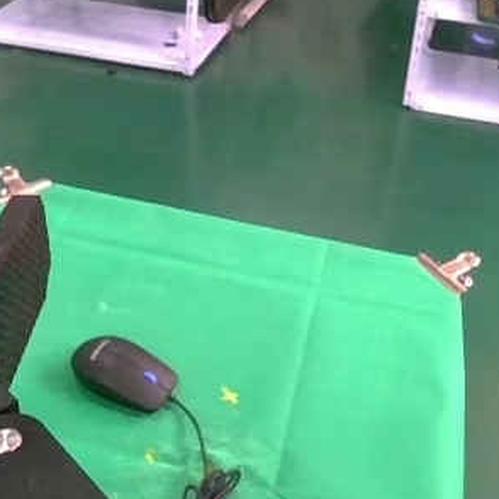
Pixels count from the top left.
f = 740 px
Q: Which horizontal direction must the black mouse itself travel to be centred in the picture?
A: Right
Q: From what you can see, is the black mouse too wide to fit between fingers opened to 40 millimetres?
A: Yep
